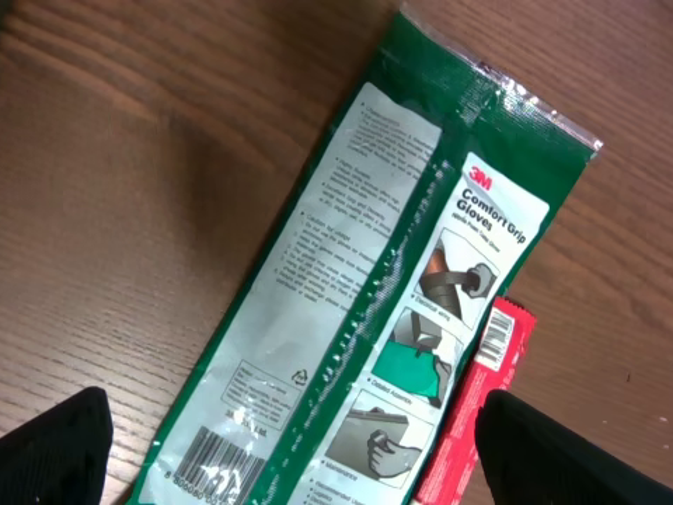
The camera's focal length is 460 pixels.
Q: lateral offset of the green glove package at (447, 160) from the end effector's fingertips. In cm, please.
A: Right by 8.5 centimetres.
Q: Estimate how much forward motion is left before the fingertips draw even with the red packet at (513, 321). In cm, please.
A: Approx. 14.7 centimetres.
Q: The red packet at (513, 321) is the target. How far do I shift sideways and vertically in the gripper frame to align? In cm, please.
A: Right by 12.9 centimetres; down by 7.8 centimetres.
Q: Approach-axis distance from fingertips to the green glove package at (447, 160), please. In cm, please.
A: Approx. 17.2 centimetres.
